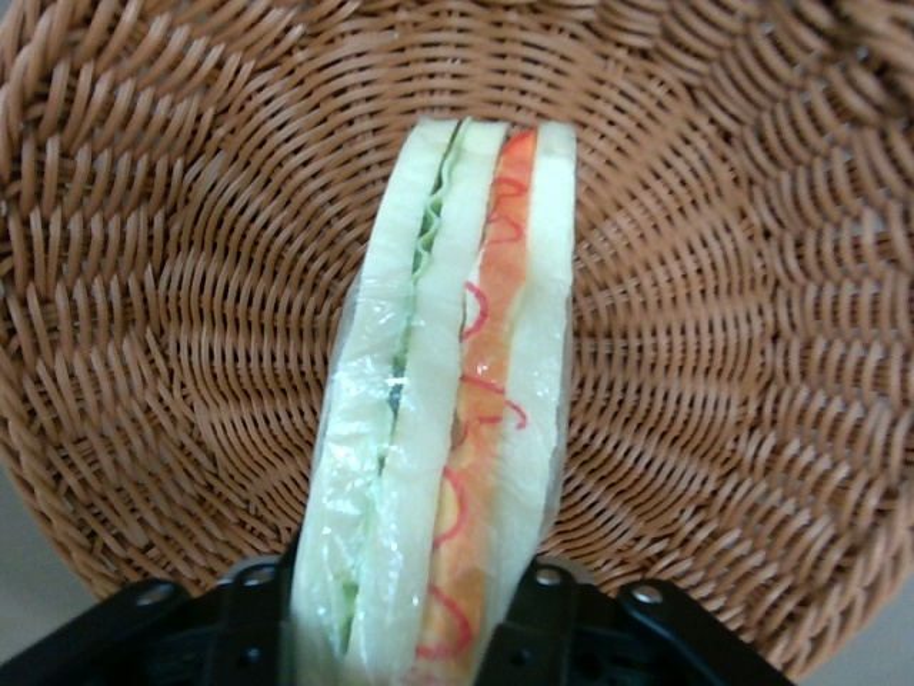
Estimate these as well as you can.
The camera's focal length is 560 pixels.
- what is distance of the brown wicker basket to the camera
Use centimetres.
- about 18.9 cm
